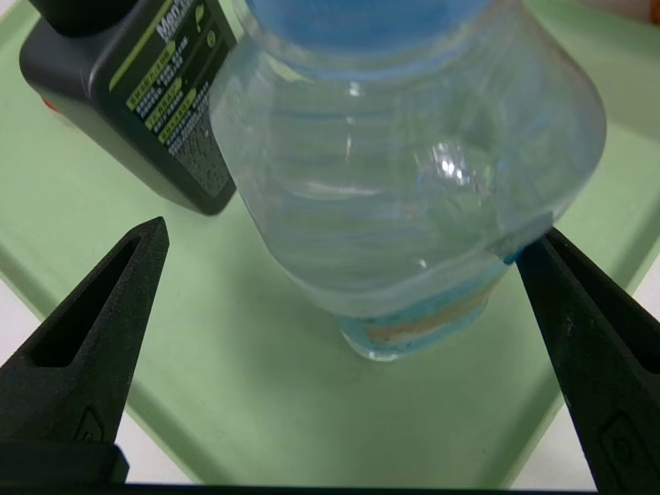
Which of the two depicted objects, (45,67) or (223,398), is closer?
(45,67)

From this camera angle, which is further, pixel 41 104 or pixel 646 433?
pixel 41 104

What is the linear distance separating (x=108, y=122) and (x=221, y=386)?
0.12 m

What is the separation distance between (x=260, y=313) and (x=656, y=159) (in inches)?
7.15

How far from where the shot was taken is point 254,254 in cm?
21.1

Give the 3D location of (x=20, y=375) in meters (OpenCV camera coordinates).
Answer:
(-0.049, 0.020, 0.066)

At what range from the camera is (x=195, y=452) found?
184mm

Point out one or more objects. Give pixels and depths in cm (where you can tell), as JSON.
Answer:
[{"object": "black bottle", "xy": [143, 104], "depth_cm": 14.3}, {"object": "water bottle", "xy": [404, 179]}]

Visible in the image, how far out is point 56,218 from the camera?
23.5 cm

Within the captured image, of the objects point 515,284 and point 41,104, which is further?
point 41,104

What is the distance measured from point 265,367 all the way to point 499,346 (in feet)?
0.32

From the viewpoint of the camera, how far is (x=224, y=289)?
0.21 metres

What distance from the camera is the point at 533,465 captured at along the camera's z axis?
6.64 inches

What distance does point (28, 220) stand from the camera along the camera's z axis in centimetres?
23.8

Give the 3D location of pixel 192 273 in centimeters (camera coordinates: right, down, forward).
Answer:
(-6.7, 1.3, 21.2)

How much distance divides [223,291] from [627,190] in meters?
0.18

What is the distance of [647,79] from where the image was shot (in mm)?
209

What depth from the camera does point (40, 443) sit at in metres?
0.06
